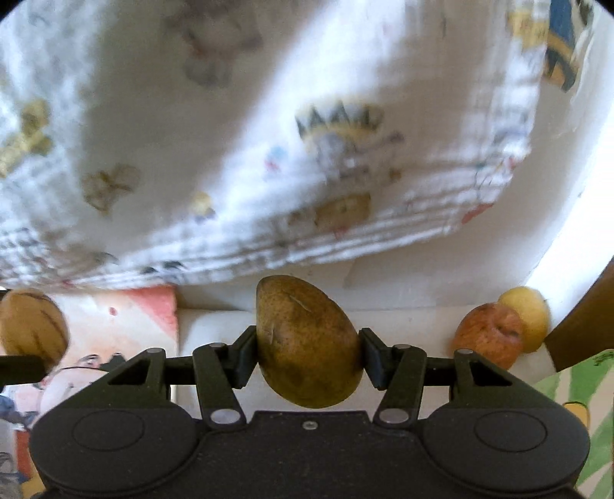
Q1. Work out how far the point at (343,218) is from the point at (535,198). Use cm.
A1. around 18.3 cm

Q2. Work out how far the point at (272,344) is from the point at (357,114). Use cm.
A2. around 10.1 cm

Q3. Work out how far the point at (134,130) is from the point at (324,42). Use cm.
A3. around 9.2 cm

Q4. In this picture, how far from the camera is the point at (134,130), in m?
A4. around 0.105 m

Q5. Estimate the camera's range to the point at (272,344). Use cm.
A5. around 11.6 cm

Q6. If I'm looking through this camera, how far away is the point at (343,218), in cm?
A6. around 14.8 cm

